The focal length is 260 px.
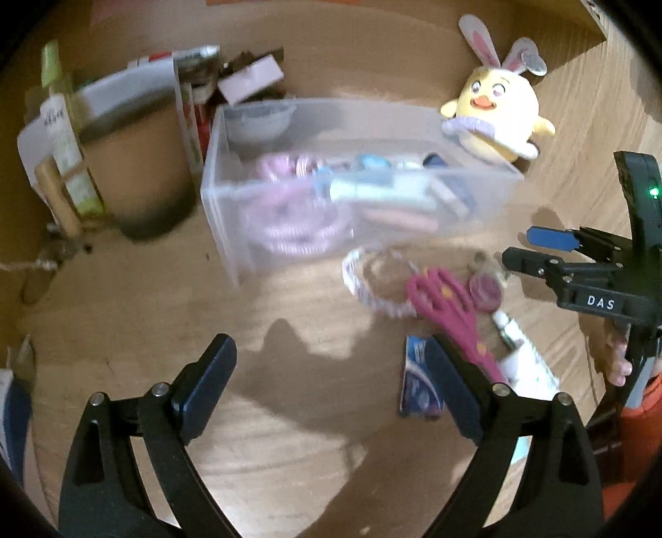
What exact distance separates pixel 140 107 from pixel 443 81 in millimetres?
462

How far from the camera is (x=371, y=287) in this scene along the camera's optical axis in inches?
6.97

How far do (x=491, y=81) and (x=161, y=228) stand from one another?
479 millimetres

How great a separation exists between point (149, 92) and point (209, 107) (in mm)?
88

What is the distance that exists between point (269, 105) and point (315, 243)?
15.9cm

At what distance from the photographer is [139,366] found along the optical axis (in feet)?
0.398

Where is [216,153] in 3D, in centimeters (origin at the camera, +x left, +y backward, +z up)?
(7.0, -13.3, 7.0)

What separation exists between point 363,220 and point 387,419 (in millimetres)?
125

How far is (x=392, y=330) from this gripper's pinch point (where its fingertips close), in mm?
48

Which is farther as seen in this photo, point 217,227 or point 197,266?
point 197,266

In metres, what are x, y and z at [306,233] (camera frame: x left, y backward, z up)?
(0.015, -0.158, 0.022)

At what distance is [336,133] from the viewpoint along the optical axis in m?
0.260

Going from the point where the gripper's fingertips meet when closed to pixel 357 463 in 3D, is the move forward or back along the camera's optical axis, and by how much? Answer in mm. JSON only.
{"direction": "back", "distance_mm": 26}

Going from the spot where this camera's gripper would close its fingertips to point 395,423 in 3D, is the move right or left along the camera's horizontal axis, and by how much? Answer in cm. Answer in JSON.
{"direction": "right", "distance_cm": 3.6}

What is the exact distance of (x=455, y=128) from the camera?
0.775 ft

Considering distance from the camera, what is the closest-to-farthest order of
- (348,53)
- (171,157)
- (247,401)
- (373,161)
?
(247,401) → (171,157) → (373,161) → (348,53)

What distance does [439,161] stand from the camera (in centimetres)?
25.6

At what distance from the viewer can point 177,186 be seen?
177 millimetres

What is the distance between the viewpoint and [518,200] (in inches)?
11.53

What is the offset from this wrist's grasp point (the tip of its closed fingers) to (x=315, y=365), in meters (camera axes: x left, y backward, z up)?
(0.008, -0.009, -0.021)

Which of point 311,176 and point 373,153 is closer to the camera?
point 311,176

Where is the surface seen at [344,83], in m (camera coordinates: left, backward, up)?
(-0.021, -0.314, 0.281)

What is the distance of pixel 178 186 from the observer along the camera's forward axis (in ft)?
0.588

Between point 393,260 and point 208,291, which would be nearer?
point 208,291

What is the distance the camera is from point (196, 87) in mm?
182

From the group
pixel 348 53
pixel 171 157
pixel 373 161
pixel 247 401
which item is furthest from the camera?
pixel 348 53

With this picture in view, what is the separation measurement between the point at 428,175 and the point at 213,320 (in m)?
0.166
